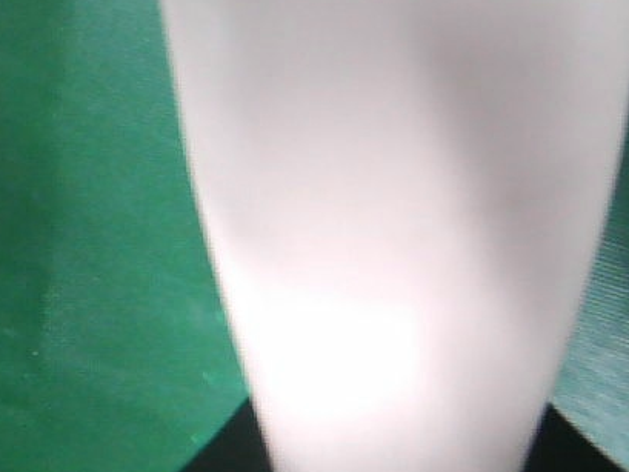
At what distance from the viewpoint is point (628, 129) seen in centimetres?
13.8

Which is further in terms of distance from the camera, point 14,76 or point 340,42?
point 14,76

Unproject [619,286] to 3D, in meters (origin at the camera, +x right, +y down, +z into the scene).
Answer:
(0.062, 0.010, 0.153)

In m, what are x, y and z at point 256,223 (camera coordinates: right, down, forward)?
(-0.006, -0.001, 0.077)

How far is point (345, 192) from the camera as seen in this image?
0.240 feet

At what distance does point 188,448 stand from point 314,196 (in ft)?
0.472

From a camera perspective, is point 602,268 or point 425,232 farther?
point 602,268

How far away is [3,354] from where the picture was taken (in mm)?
199

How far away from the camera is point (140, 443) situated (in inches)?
8.00

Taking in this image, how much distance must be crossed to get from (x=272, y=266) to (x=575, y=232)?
0.106 ft

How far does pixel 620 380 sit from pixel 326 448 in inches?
4.19

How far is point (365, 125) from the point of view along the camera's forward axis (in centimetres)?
7.1

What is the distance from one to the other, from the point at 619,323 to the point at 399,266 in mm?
101

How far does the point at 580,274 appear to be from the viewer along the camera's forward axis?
82 millimetres

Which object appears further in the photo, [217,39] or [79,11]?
[79,11]

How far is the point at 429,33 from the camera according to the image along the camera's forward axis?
0.220ft

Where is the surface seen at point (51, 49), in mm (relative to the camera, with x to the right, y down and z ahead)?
(-53, -38, 158)

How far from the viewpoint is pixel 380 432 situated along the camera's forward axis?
0.078 metres

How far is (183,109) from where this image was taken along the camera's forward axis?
82 millimetres

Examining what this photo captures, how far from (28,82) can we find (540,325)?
0.125 m

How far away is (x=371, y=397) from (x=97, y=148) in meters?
0.108
